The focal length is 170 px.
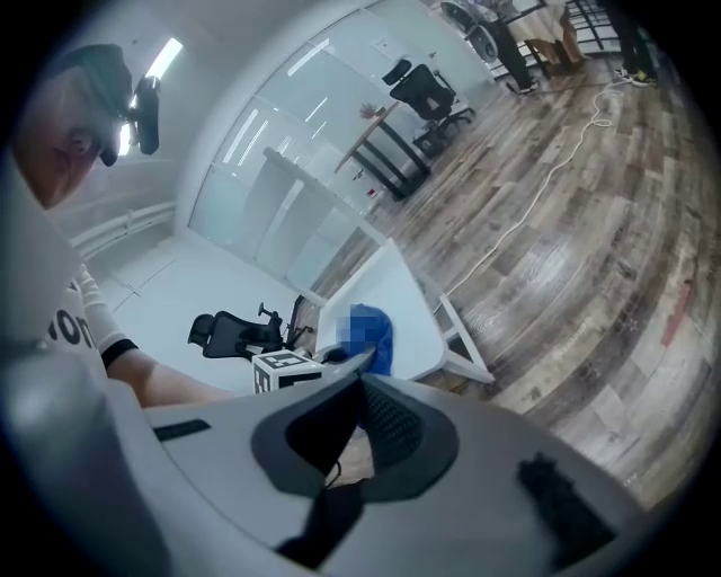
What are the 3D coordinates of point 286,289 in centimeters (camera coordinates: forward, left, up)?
(292.3, 138.2, 4.6)

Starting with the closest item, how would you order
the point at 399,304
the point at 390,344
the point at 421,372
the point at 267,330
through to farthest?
the point at 421,372, the point at 390,344, the point at 399,304, the point at 267,330

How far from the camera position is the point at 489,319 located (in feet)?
1.791

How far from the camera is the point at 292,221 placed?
45.9 centimetres

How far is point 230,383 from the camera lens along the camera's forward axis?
1.411m

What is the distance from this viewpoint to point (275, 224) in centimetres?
224.6

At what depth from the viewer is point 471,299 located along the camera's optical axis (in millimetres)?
644

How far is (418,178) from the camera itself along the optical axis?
1655 mm

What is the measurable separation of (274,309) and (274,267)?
2285mm

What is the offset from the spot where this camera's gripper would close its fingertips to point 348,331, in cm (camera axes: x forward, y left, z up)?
(20.5, 2.0, -2.2)

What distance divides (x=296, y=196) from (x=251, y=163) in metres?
2.367

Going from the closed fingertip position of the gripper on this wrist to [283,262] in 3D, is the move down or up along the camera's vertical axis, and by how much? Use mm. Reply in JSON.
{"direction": "up", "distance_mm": 154}

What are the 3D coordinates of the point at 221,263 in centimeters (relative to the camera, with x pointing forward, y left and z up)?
(219.3, 221.9, 44.7)

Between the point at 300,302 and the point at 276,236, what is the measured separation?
267.3 centimetres

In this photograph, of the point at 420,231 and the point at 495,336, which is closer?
the point at 495,336

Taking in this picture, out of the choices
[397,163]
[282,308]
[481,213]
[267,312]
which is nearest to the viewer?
[481,213]

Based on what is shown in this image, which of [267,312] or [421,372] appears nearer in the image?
[421,372]

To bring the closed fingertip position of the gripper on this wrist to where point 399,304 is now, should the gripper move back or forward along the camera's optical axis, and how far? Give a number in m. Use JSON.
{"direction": "forward", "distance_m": 0.231}

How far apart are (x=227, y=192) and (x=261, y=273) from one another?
1.400 m

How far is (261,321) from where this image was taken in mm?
2235

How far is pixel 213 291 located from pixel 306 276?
1.463m

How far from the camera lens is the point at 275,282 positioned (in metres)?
2.807

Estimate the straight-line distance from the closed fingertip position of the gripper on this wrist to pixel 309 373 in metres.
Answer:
0.103

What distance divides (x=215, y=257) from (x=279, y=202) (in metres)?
2.727

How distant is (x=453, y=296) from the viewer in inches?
28.37

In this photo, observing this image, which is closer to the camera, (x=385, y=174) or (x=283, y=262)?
(x=283, y=262)

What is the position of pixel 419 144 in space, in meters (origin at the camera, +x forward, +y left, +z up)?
(1.576, -0.663, 1.726)
